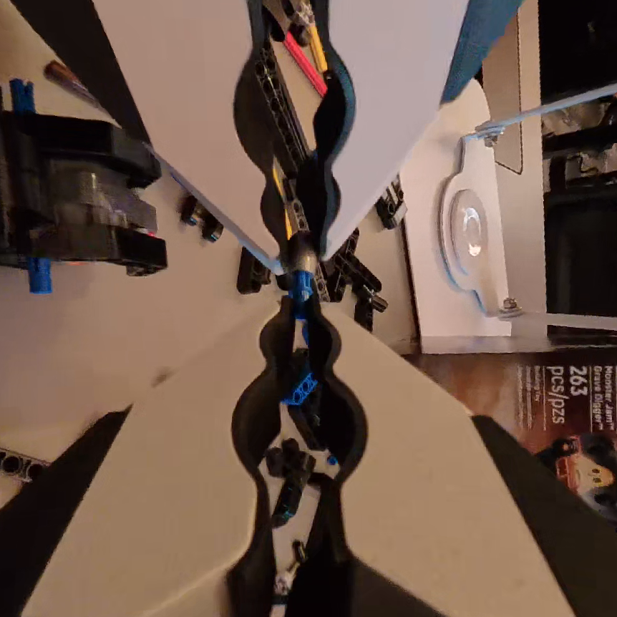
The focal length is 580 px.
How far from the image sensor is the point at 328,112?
5.30 inches

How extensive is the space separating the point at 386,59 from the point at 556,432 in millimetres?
209

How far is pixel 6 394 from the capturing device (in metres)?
0.174

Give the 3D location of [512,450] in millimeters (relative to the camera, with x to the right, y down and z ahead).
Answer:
(31, 22, 87)

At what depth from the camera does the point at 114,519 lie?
0.073 m

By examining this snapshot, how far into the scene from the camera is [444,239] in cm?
40.5

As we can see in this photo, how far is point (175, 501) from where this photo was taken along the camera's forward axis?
0.076m

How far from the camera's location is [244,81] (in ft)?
0.375

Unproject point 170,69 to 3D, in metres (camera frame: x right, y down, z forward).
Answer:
(-0.025, -0.042, 0.108)

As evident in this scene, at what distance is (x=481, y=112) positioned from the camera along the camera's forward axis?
18.92 inches

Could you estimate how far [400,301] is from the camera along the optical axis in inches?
14.61

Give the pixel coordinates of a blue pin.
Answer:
(299, 285)
